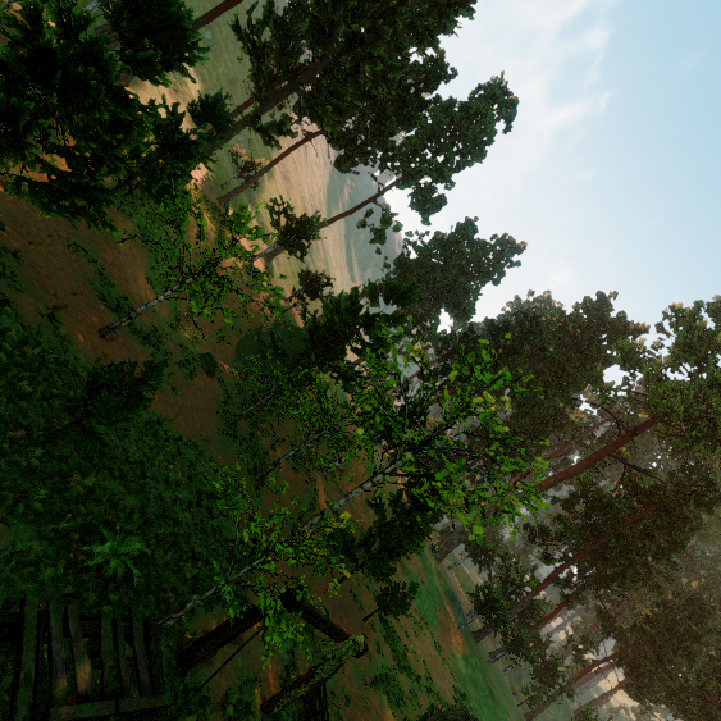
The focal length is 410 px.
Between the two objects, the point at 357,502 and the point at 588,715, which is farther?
the point at 588,715

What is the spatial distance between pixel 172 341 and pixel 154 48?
14584 mm

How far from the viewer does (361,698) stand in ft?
59.9

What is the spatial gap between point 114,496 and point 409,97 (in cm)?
3837

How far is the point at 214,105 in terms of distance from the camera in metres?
18.6

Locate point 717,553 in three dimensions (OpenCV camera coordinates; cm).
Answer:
(6403, 3457, 7397)

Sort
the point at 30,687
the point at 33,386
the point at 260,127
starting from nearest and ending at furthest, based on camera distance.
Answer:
the point at 30,687
the point at 33,386
the point at 260,127

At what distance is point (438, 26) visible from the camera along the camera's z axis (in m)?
31.3

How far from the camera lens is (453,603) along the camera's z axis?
41.8 m

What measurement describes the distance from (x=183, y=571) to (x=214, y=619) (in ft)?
5.86

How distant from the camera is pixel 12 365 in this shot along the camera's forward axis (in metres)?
10.7

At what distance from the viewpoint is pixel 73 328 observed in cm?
1408

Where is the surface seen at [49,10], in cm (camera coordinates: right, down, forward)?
(-616, -692, 802)

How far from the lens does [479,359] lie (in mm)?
19482

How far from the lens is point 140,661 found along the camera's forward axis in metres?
7.29

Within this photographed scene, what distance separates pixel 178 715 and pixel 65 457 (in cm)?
676

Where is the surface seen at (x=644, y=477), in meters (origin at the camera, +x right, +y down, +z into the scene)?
(31.01, 12.66, 44.94)

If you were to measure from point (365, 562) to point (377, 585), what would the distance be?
9.52 m

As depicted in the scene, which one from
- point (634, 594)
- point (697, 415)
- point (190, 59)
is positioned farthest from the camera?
point (634, 594)

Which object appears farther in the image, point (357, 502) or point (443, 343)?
point (443, 343)

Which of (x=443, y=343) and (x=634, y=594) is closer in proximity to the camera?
(x=443, y=343)

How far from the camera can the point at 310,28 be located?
103 ft

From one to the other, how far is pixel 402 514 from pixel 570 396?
36.8 m
